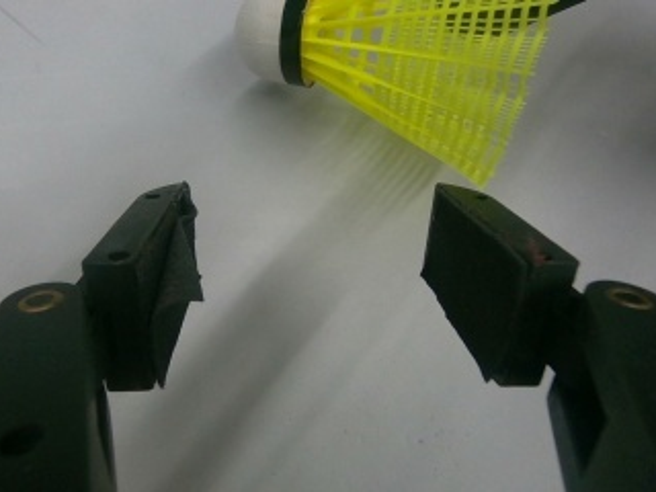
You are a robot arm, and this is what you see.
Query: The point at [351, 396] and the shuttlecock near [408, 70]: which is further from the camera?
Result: the point at [351, 396]
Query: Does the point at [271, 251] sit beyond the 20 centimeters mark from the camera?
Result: no
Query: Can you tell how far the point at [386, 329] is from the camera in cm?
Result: approximately 14.3 centimeters
